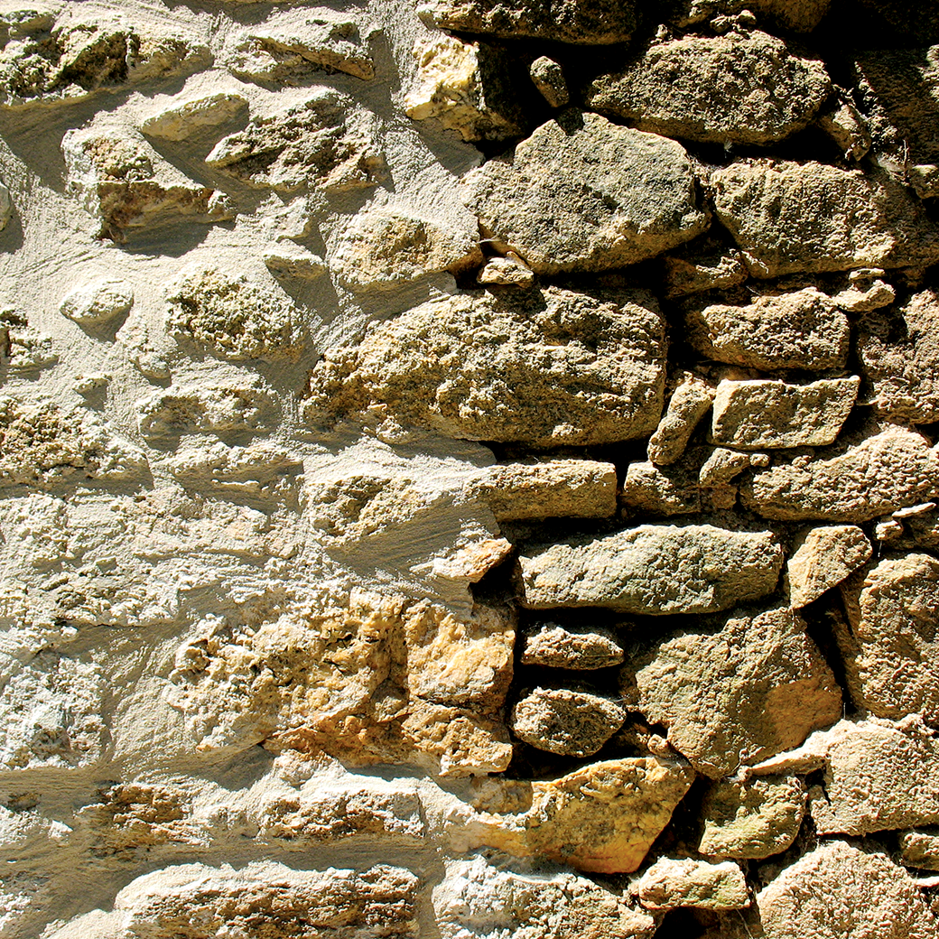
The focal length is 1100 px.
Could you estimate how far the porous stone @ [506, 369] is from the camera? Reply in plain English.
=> From the viewpoint of this photo, the porous stone @ [506, 369] is 1.290 metres away.
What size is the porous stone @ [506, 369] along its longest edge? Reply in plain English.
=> Tip to tip, the porous stone @ [506, 369] measures about 0.410 metres.
